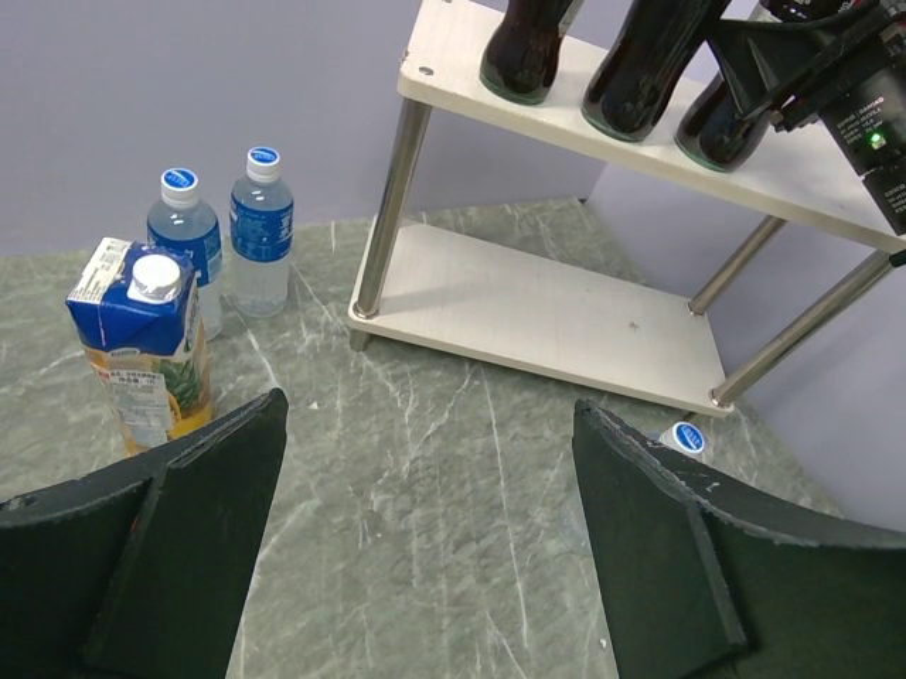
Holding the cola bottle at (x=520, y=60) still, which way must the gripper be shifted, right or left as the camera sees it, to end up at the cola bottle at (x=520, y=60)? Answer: right
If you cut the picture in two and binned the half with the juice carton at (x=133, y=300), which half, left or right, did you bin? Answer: left
